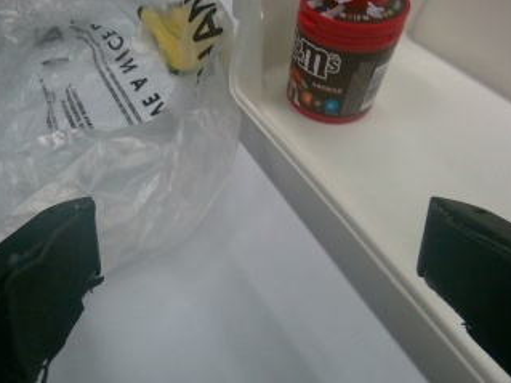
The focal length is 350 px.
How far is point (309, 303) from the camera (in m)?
0.174
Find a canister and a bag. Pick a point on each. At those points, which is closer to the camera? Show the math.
Canister: pixel (345, 64), depth ~ 20.8 cm
Bag: pixel (52, 119), depth ~ 24.5 cm
Compare the depths: 20.8 < 24.5
Answer: canister
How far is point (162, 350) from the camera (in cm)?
16.1
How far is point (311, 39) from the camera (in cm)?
20.8
